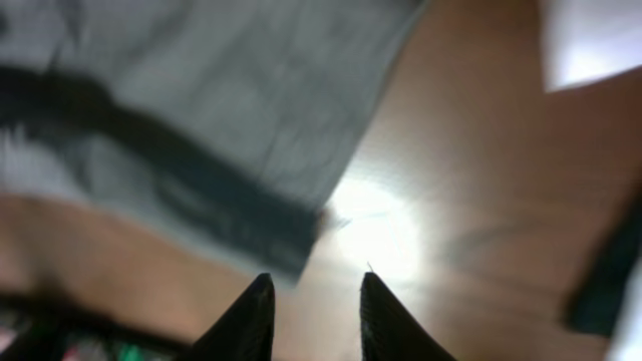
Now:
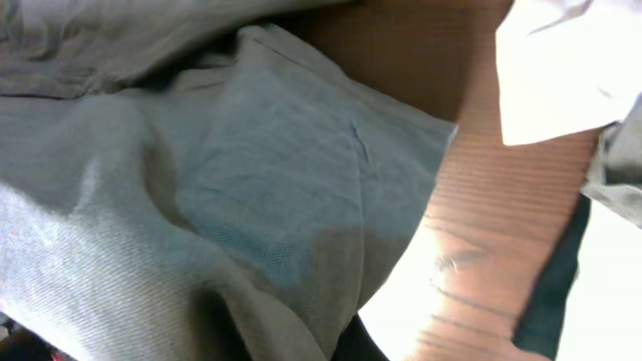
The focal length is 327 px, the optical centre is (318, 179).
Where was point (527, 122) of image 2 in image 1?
[588, 54]
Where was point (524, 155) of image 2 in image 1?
[581, 101]
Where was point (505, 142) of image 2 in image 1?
[554, 86]
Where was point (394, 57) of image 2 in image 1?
out of view
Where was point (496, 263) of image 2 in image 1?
[539, 239]
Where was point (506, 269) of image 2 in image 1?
[552, 245]
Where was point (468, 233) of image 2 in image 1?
[504, 206]
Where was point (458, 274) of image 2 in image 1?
[492, 254]
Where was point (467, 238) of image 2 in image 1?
[503, 212]
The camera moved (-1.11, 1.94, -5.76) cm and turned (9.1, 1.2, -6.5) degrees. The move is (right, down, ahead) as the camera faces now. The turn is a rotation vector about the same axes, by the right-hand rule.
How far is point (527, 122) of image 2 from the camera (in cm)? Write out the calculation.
Same point in image 1: (588, 54)
Lens distortion: small
With the camera's turn undone = (588, 54) rotated by (-9.1, -1.2, 6.5) degrees = (575, 141)
Shift in x = 575 − 527 = 48 px
Pixels from centre = 575 − 318 = 257 px
Depth = (focal length × move right − pixels from centre × move ahead) / shift = (327 × (-1.11) − 257 × (-5.76)) / 48 = (-362.97 − (-1480.32)) / 48 = 1117.35 / 48 = 23.3 cm
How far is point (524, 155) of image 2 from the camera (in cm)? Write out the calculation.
Same point in image 1: (581, 101)
Lens distortion: small
With the camera's turn undone = (581, 101) rotated by (-9.1, -1.2, 6.5) degrees = (569, 184)
Shift in x = 569 − 524 = 45 px
Pixels from centre = 569 − 318 = 251 px
Depth = (focal length × move right − pixels from centre × move ahead) / shift = (327 × (-1.11) − 251 × (-5.76)) / 45 = (-362.97 − (-1445.76)) / 45 = 1082.79 / 45 = 24.1 cm
